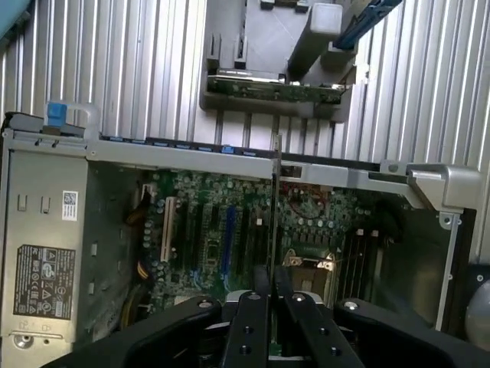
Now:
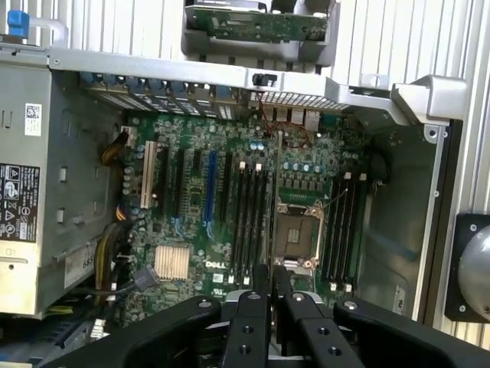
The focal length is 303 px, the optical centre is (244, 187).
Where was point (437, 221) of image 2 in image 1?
[450, 302]
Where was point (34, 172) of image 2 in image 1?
[70, 255]
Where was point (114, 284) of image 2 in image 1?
hidden
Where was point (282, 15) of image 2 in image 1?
[301, 87]
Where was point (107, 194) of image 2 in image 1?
[129, 249]
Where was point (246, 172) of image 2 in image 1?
[263, 227]
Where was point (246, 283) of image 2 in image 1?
hidden
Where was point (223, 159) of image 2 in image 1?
[240, 213]
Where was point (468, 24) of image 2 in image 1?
[476, 82]
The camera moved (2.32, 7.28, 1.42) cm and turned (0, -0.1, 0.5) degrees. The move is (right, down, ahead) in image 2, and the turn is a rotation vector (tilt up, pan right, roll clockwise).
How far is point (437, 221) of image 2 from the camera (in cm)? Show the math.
In image 1: (450, 302)
Lens distortion: small
Without the rotation = (450, 302) rotated by (0, 0.1, -0.5) degrees = (452, 300)
Shift in y = 300 - 221 = 79 px
Pixels from centre = 300 - 187 = 113 px
Depth = (focal length * move down - pixels from centre * move ahead) / shift = (303 * 7.28 - 113 * 1.42) / 79 = (2205.84 - 160.46) / 79 = 2045.38 / 79 = 25.9 cm
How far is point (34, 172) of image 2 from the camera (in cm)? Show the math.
In image 1: (70, 255)
Lens distortion: small
Without the rotation = (70, 255) rotated by (0, 0.1, -0.5) degrees = (71, 256)
Shift in y = 256 - 172 = 84 px
Pixels from centre = 256 - 187 = 69 px
Depth = (focal length * move down - pixels from centre * move ahead) / shift = (303 * 7.28 - 69 * 1.42) / 84 = (2205.84 - 97.98) / 84 = 2107.86 / 84 = 25.1 cm
